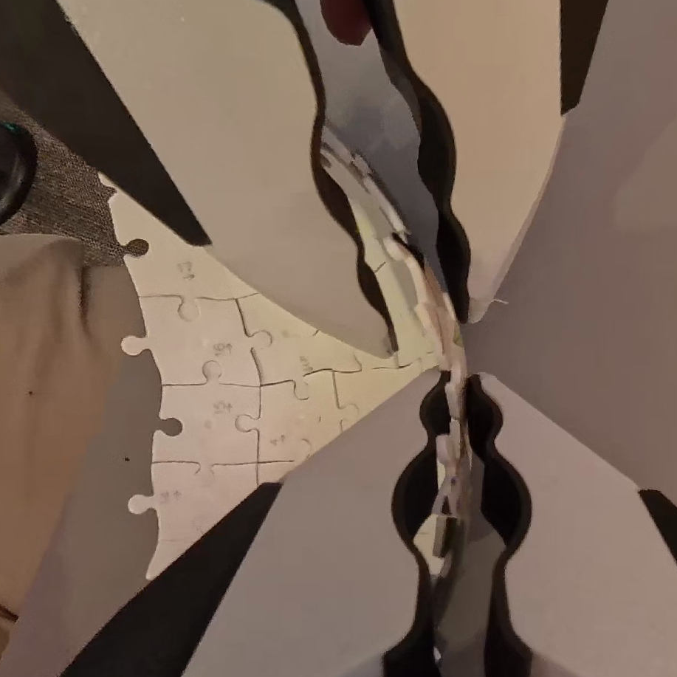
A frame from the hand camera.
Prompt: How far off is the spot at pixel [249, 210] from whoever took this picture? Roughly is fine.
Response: about 11 centimetres

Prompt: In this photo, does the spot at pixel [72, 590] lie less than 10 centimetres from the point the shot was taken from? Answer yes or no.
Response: no

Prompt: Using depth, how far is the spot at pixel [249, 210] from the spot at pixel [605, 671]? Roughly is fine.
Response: about 9 centimetres

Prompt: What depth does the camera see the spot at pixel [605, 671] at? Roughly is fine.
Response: about 6 centimetres

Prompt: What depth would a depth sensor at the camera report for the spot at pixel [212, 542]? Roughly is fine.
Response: about 9 centimetres

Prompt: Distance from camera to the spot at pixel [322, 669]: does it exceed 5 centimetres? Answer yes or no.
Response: yes

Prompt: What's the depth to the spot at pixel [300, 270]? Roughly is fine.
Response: about 12 centimetres

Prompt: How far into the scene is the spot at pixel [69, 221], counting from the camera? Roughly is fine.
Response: about 147 centimetres

